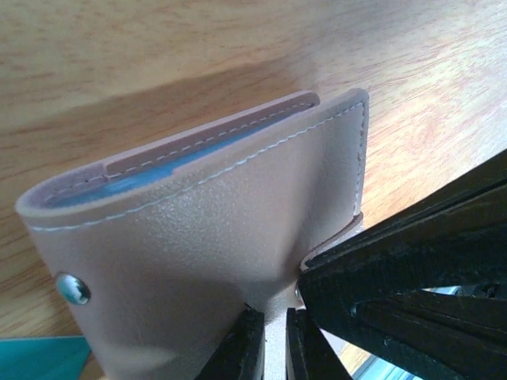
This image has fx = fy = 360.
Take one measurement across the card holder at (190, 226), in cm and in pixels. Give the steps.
True span ≈ 7.8 cm
Opposite edges: (77, 321), (360, 224)
Apparent span = √((360 - 77)² + (321 - 224)²) = 299 px
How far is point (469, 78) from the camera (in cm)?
17.0
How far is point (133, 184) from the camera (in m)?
0.07
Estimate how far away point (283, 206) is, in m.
0.08
